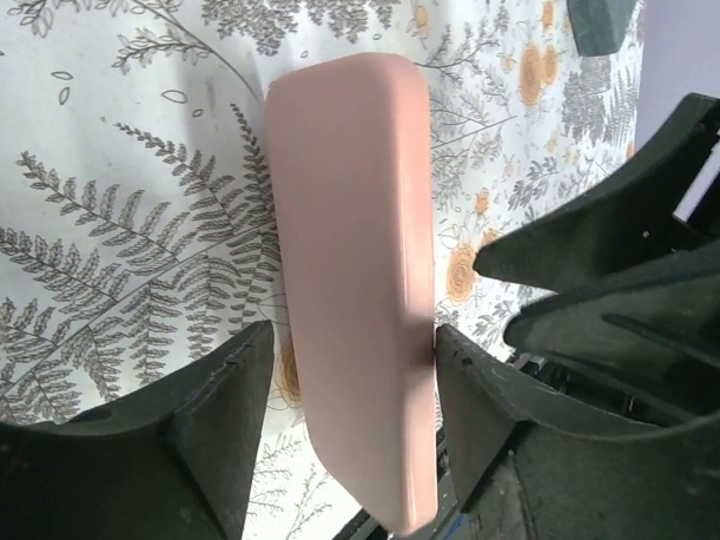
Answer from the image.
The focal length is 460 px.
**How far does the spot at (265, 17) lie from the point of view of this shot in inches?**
Approx. 7.0 inches.

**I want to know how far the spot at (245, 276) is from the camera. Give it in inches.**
Approx. 7.4 inches.

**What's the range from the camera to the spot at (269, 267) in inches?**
Approx. 7.7 inches.

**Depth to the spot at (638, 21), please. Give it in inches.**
Approx. 22.6 inches.

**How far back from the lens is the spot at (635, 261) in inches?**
Approx. 8.7 inches.

